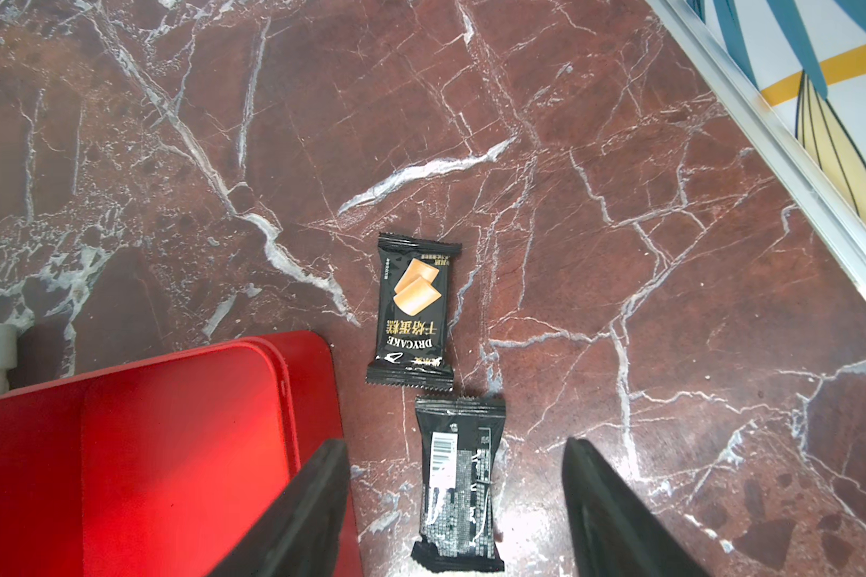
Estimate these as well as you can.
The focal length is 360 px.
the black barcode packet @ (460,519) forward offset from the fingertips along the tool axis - 2 inches.
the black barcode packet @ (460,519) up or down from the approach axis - Down.
